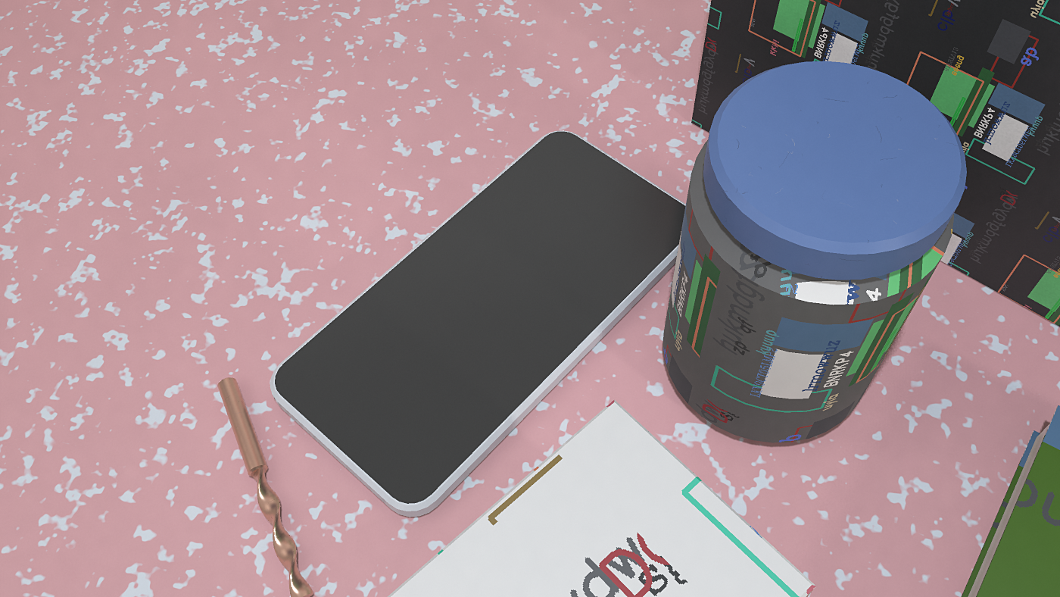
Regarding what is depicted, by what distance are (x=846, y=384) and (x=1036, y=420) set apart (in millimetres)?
85

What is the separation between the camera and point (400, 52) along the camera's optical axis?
16.82 inches

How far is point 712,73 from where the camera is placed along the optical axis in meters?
0.372

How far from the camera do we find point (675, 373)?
0.323 m

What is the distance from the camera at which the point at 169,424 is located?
0.333 m

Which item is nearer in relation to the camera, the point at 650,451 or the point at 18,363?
the point at 650,451

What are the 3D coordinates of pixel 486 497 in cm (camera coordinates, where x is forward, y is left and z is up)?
(31.6, 1.4, -6.5)

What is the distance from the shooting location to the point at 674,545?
0.230 metres

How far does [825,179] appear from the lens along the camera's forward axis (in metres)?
0.242

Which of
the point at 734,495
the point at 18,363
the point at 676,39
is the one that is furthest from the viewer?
the point at 676,39

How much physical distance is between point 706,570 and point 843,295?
0.251 feet

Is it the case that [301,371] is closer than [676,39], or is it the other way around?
[301,371]

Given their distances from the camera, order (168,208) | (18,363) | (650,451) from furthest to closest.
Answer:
1. (168,208)
2. (18,363)
3. (650,451)

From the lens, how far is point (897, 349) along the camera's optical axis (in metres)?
0.341

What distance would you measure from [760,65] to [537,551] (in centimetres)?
20.6

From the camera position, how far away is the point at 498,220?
0.366 meters

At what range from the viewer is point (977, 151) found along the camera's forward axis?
0.315 metres

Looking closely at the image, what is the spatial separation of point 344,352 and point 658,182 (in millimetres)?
140

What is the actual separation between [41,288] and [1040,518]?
0.350 meters

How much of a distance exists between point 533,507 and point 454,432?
8.8cm

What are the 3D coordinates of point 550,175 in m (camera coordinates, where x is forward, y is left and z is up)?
(0.377, -0.008, 0.048)

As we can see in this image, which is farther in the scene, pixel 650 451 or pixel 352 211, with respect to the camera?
pixel 352 211

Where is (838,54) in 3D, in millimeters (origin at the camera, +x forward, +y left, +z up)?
(326, -103, 81)
